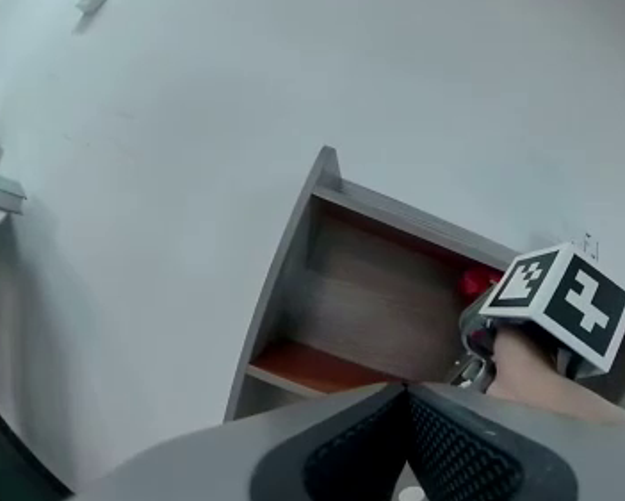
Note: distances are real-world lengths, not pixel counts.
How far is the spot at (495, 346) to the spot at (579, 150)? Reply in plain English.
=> From the spot at (495, 346) to the spot at (579, 150) it is 0.536 m.
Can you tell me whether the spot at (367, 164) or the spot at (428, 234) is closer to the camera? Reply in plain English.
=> From the camera's viewpoint, the closer of the spot at (367, 164) and the spot at (428, 234) is the spot at (428, 234).
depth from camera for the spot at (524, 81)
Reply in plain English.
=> The spot at (524, 81) lies at roughly 0.389 m from the camera.
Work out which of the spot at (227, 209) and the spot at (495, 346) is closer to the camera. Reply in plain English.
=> Between the spot at (227, 209) and the spot at (495, 346), the lens is nearest to the spot at (495, 346).
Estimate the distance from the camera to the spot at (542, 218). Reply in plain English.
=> Looking through the camera, the spot at (542, 218) is about 0.365 m away.
